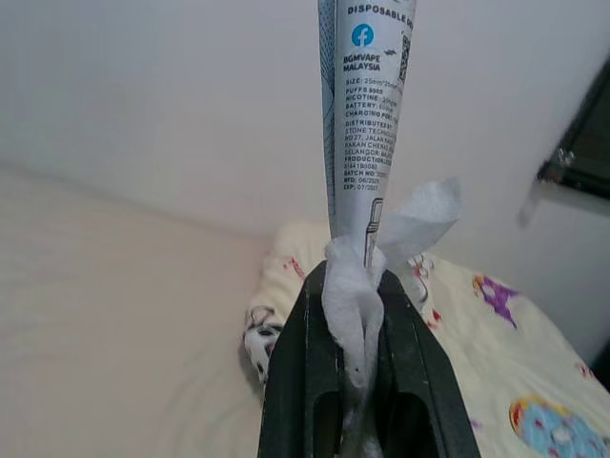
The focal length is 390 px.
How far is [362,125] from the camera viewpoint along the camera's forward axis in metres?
0.09

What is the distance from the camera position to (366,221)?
3.33 inches

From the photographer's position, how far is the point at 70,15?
2.555 feet

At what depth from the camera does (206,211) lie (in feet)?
2.94

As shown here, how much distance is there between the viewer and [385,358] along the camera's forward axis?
70 mm

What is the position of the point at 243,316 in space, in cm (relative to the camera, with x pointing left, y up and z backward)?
(10.2, -15.2, -63.7)

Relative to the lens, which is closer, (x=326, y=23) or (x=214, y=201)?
(x=326, y=23)

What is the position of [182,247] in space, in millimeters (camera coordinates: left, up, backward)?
(245, -47, -772)

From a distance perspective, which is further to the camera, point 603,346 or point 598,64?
point 603,346

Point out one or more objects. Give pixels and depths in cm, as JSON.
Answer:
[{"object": "wrapper", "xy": [367, 114], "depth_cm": 8.6}]

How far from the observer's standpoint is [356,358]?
0.229 feet

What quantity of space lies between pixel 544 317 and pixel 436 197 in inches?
34.54

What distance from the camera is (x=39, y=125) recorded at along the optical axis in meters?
0.84

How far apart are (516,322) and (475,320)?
101 millimetres

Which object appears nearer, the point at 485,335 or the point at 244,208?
the point at 485,335

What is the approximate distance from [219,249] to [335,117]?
74.0cm

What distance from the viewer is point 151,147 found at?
0.85m

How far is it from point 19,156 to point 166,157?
1.108 feet
